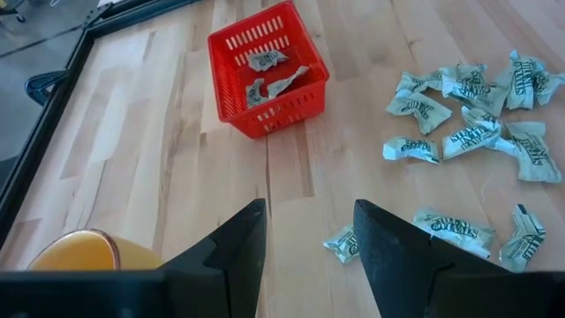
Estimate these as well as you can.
Where do I need to move, side to side and up and down, to be pointing at the red basket near (271, 30) in cm? left by 3 centimeters, up by 9 centimeters
How much space is there between your fingertips and the green-and-white packet near (342, 243) in cm? approx. 14 centimeters
In this picture, how far from the camera is the red basket near (271, 30) in cm? approx. 36 centimeters
